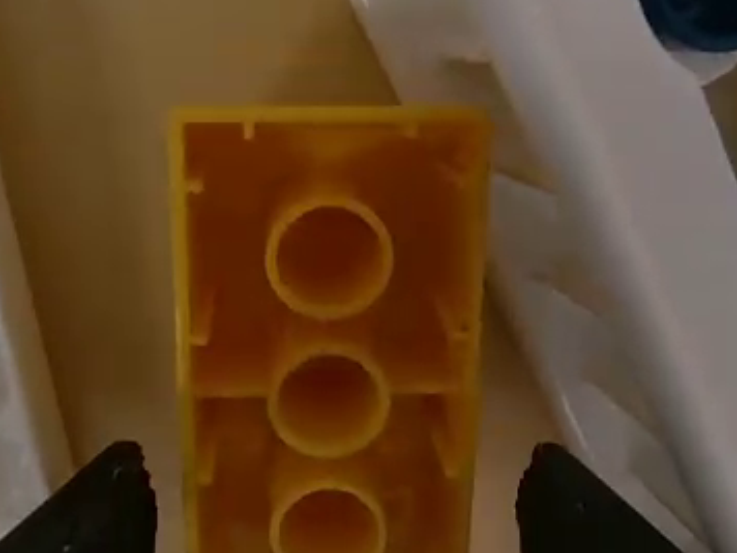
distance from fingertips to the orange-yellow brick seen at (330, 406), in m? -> It's 0.014 m.
